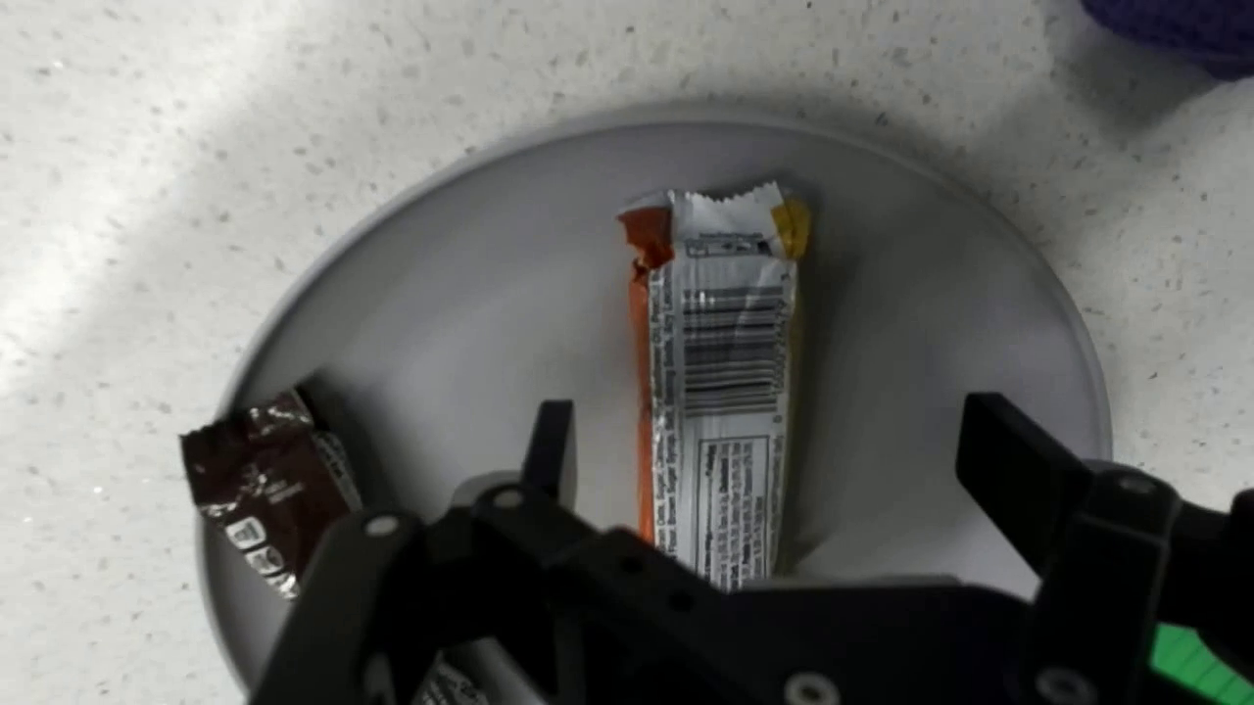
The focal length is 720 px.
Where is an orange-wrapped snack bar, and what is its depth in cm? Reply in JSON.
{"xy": [720, 246], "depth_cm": 17.5}
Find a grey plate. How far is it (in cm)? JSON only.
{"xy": [451, 319], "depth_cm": 18.8}
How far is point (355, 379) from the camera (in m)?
0.190
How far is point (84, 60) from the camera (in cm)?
15.9
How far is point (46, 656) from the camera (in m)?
0.219
